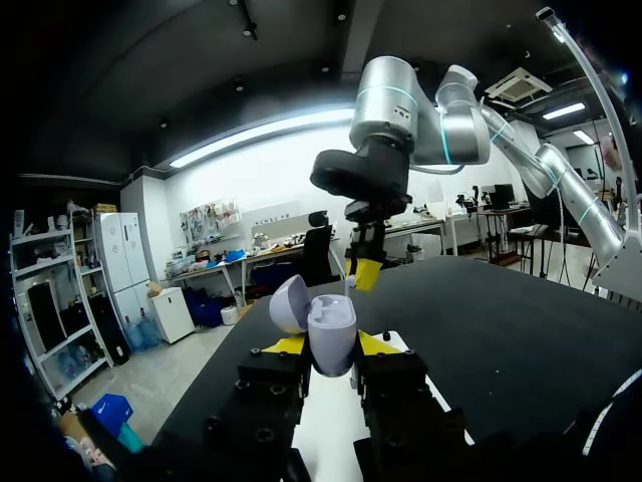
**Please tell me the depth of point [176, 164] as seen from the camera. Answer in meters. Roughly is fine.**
2.4 m

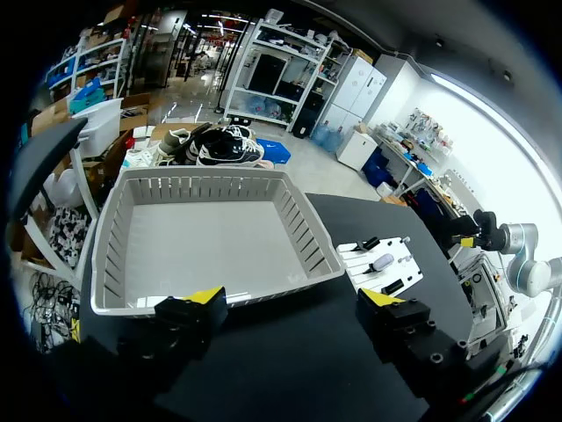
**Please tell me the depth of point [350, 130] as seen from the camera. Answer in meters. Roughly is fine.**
2.7 m

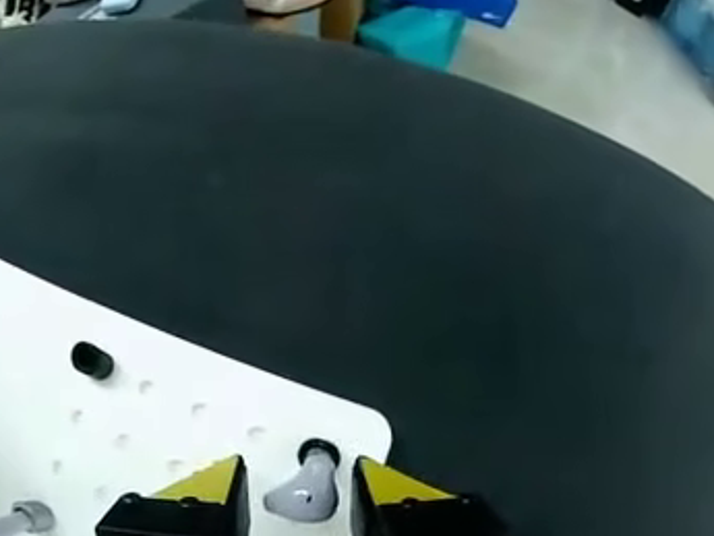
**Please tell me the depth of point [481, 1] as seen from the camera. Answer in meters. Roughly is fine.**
1.0 m

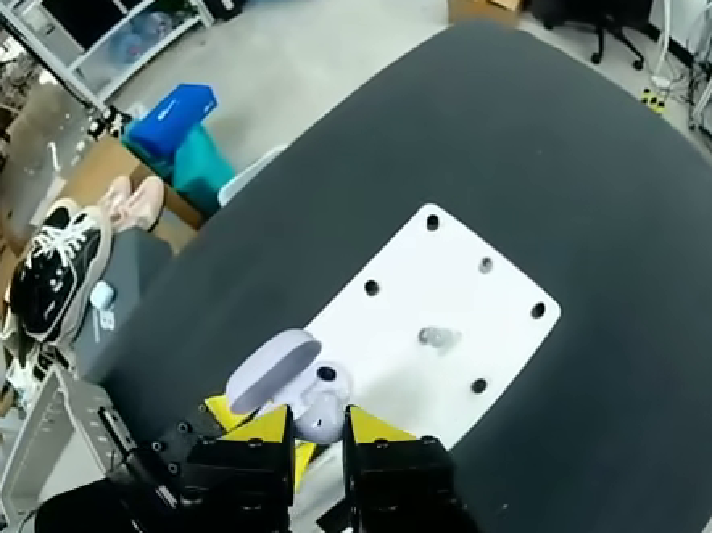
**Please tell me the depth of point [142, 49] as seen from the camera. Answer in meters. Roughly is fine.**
2.0 m

